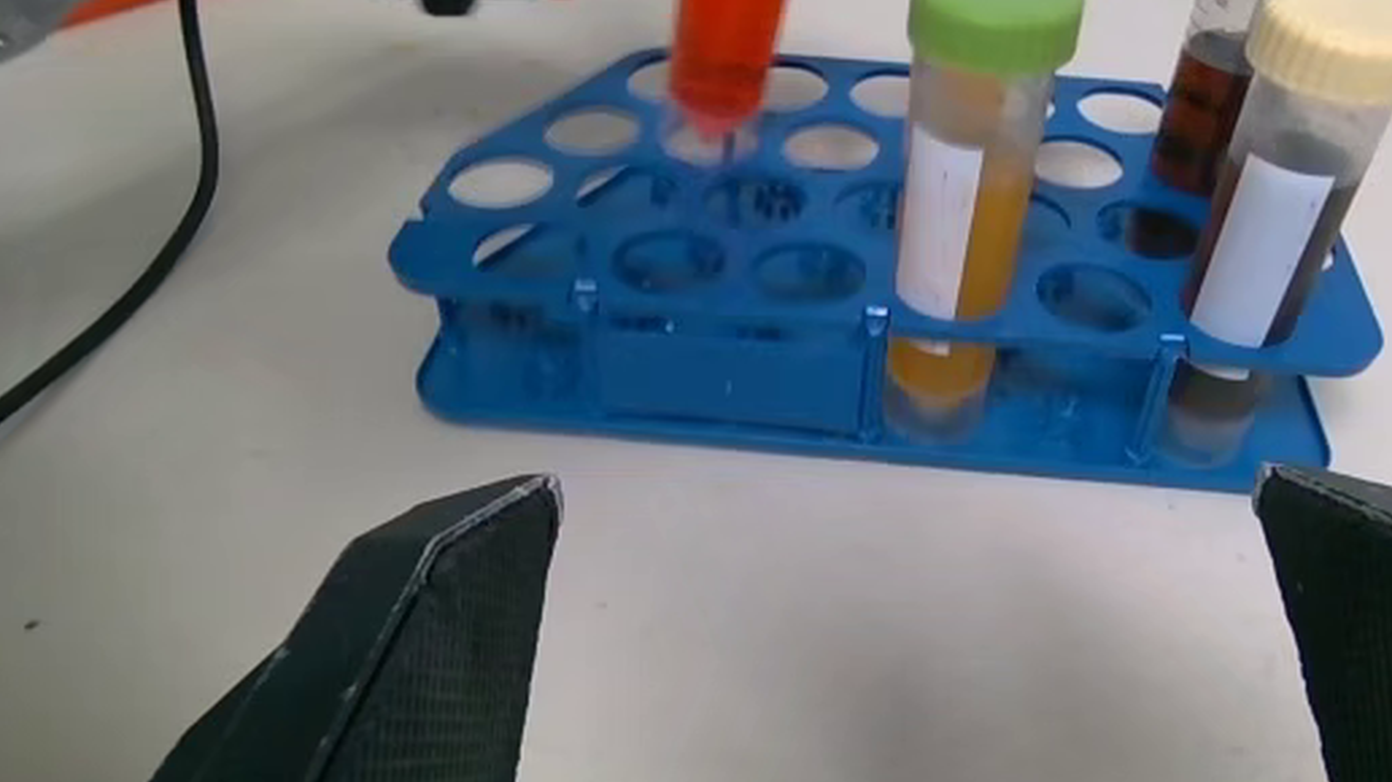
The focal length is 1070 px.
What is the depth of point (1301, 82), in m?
0.201
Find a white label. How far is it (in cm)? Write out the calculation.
Position in the image: (1274, 203)
Opposite edges: (1217, 238), (1296, 266)
Apparent span = √((1296 - 1217)² + (266 - 238)²) = 84 px
Real span ≈ 1.7 cm
Distance = focal length × real span / apparent span = 1070 × 1.7 / 84 = 21.7 cm
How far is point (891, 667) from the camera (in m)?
0.232
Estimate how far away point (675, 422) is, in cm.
27.6
